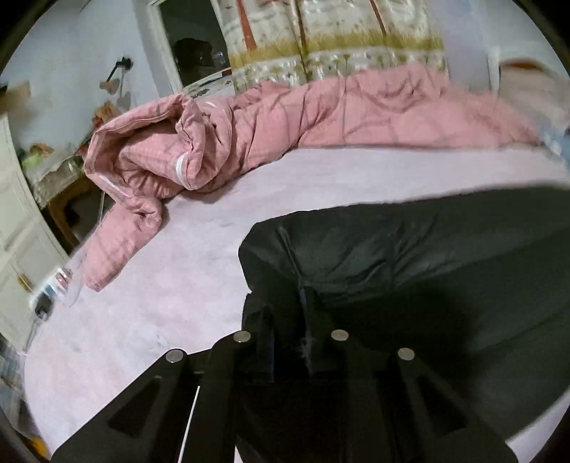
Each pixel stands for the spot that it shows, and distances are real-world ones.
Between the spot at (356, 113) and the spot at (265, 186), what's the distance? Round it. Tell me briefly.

Approximately 11 inches.

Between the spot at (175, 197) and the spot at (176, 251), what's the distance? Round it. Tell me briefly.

Approximately 10 inches.

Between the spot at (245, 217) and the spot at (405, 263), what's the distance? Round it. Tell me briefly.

Approximately 10 inches.

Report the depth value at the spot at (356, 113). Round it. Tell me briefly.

Maybe 17 inches.

